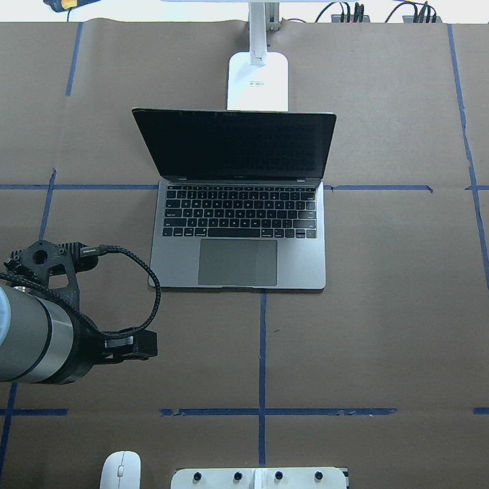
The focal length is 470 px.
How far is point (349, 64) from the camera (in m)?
1.007
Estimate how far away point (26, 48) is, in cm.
101.6
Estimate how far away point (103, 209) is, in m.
0.883
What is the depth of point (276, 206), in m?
0.873
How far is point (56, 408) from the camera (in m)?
0.756
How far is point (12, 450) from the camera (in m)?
0.733
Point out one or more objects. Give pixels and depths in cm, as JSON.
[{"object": "white computer mouse", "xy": [121, 468], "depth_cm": 70.5}, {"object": "silver grey laptop", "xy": [240, 201], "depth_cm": 87.7}]
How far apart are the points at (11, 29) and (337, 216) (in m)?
0.815
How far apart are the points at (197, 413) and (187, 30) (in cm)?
78.4
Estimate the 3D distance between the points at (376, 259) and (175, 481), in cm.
48.7
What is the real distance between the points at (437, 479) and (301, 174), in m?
0.556
